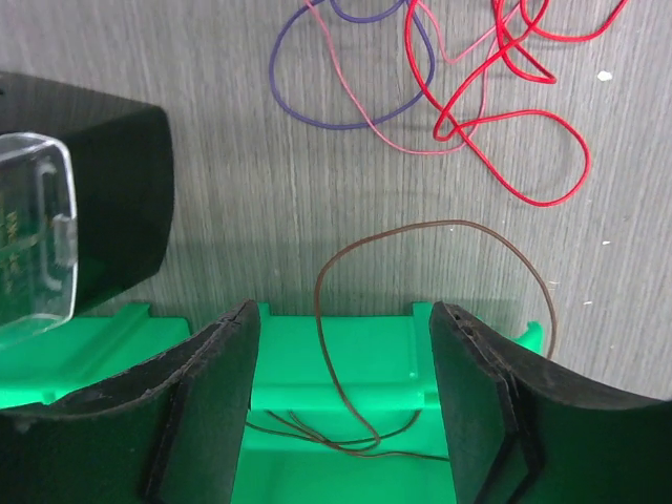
**Question:** Check whether the distance from the camera to pixel (169,385) is below 5in. Reply YES or NO.
**Answer:** YES.

**Question:** How much greater is the camera distance to pixel (654,320) than to pixel (454,28) in inches?
**Answer:** 1.6in.

**Question:** Who's closer to the camera, pixel (528,382) or pixel (313,197)?
**Answer:** Pixel (528,382).

**Question:** Estimate the camera's range to pixel (502,155). In inches, please.
**Answer:** 8.4in.

**Question:** Roughly how far is pixel (502,155) from pixel (528,382) in the actual scene in inches?
**Answer:** 6.3in.

**Question:** please estimate depth for pixel (401,267)
In inches, please.
**Answer:** 9.4in.

**Question:** Calculate the distance from pixel (169,385) to pixel (313,197). In inches, please.
**Answer:** 6.3in.

**Question:** Estimate the distance that separates pixel (654,320) and pixel (454,28). In inches, please.
**Answer:** 7.3in.

